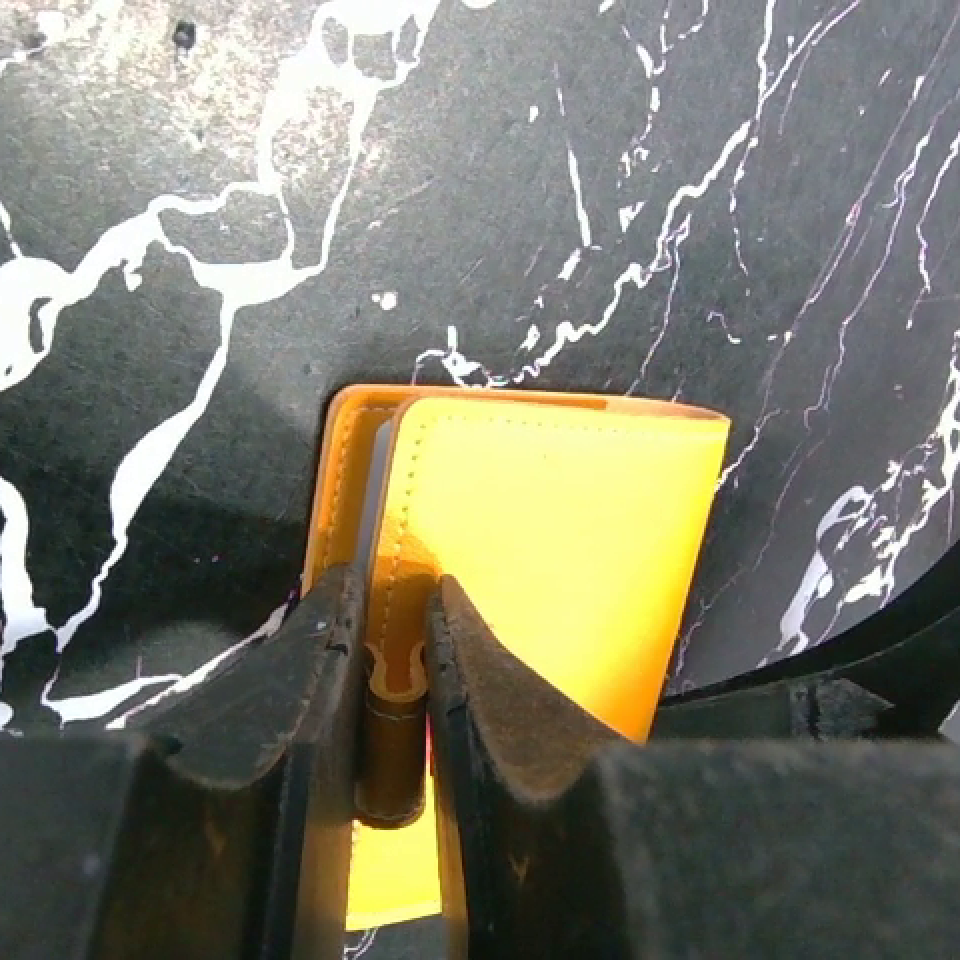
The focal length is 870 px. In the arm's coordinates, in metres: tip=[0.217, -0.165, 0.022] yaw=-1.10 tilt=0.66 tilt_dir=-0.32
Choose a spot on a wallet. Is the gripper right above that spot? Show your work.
Wallet: pixel (527, 491)
Where the gripper would land: (388, 590)
Offset right in the picture: about 0.023 m
Offset up in the picture: about 0.016 m
Picture right, in the arm's axes = (cos(yaw), sin(yaw)) = (cos(-1.10), sin(-1.10)) = (0.454, -0.891)
Picture up, in the arm's axes = (-sin(yaw), cos(yaw)) = (0.891, 0.454)
Move = offset right * picture right + offset up * picture up = 0.023 * (0.454, -0.891) + 0.016 * (0.891, 0.454) = (0.025, -0.013) m
Target = tip + move = (0.217, -0.165) + (0.025, -0.013) = (0.242, -0.178) m
Length of the move = sqrt(0.025^2 + (-0.013)^2) = 0.028 m
Lined up (within 0.02 m)? 0.028 >= 0.02, so no
